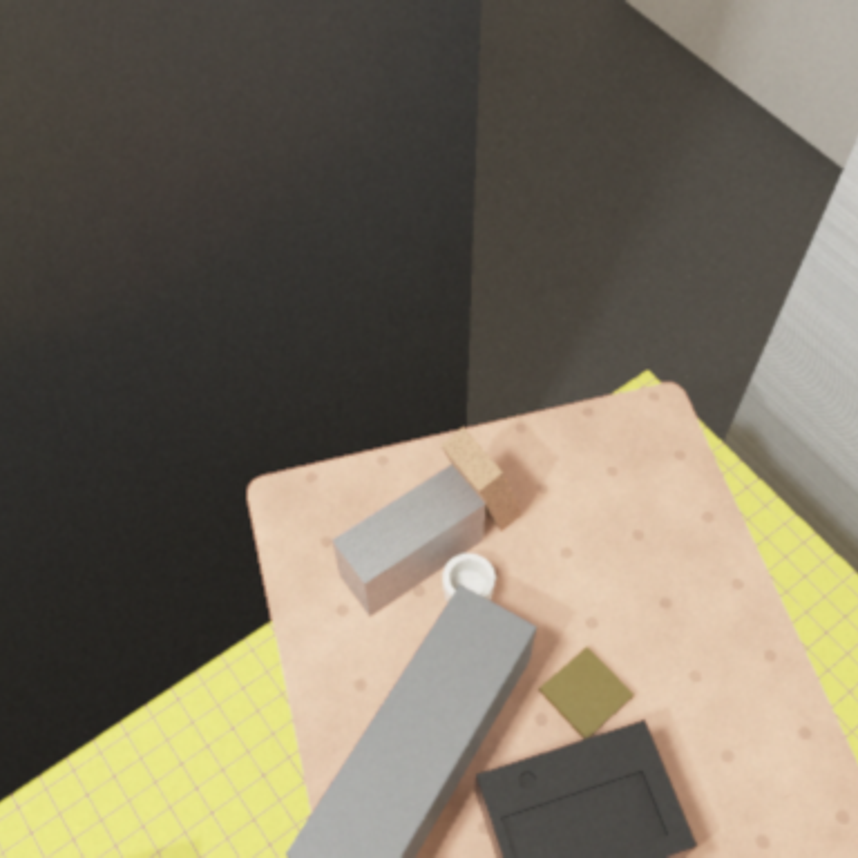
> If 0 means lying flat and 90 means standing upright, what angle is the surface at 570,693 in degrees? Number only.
0
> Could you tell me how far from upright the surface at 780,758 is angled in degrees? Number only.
90
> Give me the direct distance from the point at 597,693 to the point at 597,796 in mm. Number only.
85
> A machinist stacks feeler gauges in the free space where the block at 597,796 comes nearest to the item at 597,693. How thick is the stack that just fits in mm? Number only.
7
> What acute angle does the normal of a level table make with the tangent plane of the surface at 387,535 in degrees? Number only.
90
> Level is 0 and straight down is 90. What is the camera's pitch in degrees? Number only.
58
